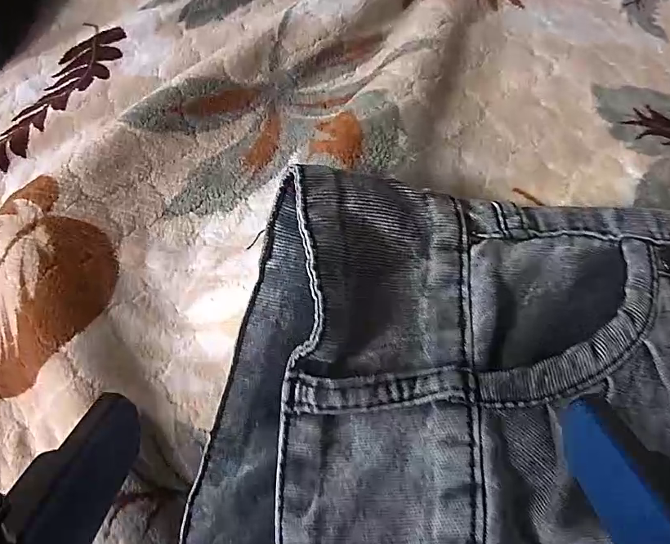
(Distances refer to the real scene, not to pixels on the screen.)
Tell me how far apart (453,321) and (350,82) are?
0.142 m

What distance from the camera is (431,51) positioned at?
24.7 cm

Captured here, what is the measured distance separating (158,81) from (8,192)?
0.117 m

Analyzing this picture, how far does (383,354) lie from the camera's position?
0.174 m

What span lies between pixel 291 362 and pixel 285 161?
10.9 cm

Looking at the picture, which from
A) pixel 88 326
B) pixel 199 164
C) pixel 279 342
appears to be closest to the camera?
pixel 279 342

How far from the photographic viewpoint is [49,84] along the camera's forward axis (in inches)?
11.99

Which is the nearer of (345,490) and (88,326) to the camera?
(345,490)

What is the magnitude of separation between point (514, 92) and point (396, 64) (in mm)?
66

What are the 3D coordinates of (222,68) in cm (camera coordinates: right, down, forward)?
(-6.3, -11.3, 25.7)

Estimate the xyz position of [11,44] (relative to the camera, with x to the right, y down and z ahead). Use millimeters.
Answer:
(-280, -192, 332)

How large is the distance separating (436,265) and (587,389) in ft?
0.239

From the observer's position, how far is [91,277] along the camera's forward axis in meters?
0.214

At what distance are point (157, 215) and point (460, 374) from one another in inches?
6.22

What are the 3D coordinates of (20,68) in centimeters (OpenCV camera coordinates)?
(-25.7, -16.2, 32.3)

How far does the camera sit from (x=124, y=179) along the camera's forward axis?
23.5 cm

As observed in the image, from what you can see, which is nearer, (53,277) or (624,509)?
(624,509)

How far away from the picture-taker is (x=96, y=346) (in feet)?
0.657

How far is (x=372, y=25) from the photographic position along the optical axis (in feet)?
0.866

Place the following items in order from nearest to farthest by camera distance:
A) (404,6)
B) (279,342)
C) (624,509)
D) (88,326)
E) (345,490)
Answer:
(624,509) → (345,490) → (279,342) → (88,326) → (404,6)

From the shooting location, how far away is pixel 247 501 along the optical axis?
0.159 meters

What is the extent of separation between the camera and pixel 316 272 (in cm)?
17.6
